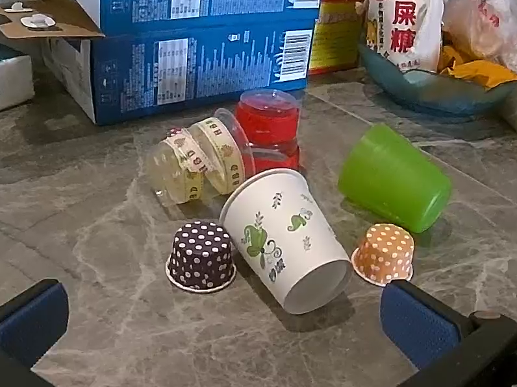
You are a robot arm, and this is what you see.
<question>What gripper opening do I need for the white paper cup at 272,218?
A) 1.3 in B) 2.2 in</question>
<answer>B</answer>
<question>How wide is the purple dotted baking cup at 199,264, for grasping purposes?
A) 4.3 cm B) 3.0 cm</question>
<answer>A</answer>
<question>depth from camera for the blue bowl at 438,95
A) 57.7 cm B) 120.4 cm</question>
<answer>A</answer>
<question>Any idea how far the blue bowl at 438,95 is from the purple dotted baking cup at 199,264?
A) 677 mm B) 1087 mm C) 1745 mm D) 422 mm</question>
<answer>D</answer>
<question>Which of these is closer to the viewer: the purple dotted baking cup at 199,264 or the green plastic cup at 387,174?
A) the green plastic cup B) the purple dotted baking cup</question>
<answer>B</answer>
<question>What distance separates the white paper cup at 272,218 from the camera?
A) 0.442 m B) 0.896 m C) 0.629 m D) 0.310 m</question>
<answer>D</answer>
